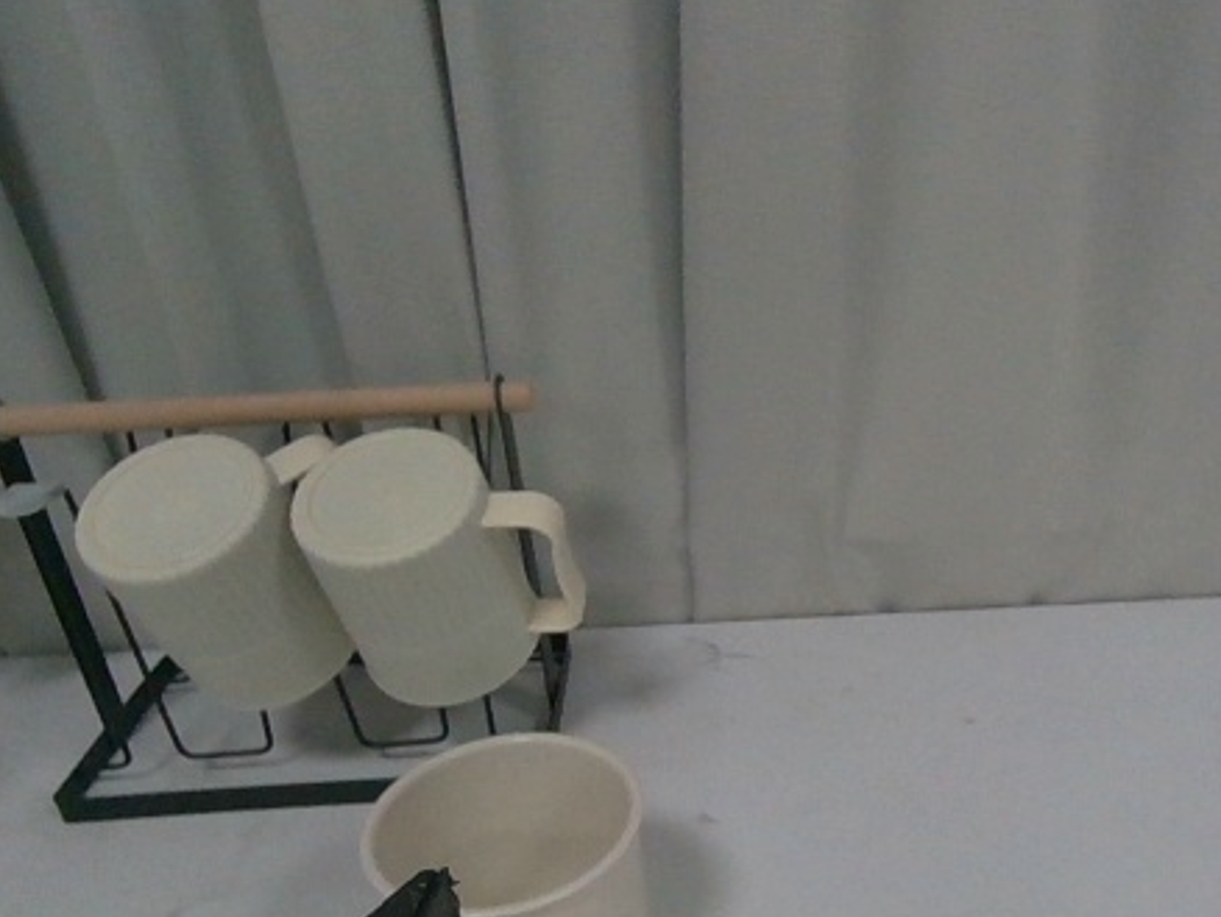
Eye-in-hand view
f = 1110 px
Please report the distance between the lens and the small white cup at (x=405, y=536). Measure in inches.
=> It's 16.5 in away.
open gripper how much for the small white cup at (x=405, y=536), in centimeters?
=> I'd estimate 9.3 cm.
